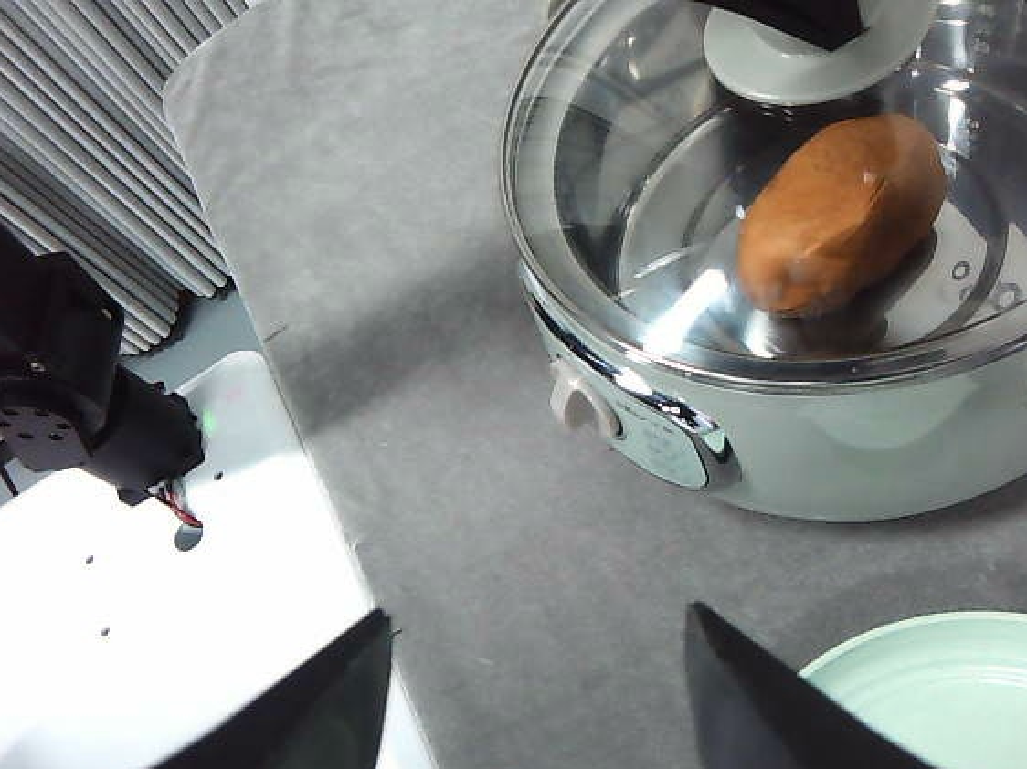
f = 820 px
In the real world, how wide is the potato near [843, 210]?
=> Around 6.3 centimeters across.
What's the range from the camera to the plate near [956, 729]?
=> Close to 31.0 centimeters.
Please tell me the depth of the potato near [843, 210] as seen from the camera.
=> Around 30.5 centimeters.
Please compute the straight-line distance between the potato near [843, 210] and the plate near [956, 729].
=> About 19.7 centimeters apart.
